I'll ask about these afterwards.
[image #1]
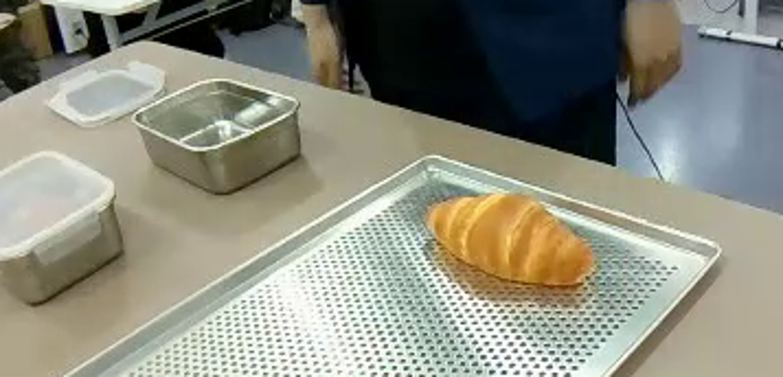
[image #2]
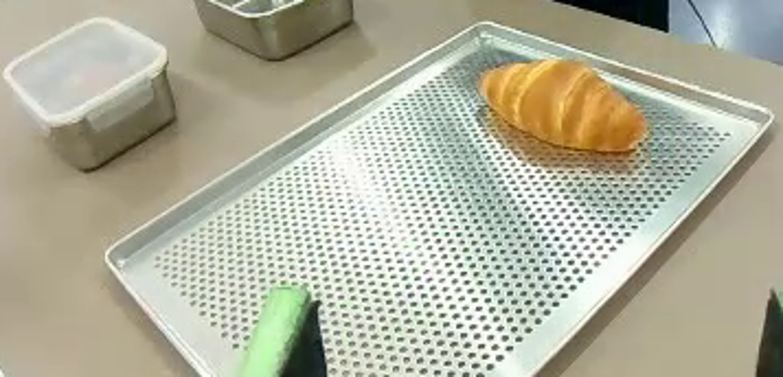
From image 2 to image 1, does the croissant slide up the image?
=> No
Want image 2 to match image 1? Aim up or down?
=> Up
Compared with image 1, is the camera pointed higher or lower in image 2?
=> Lower
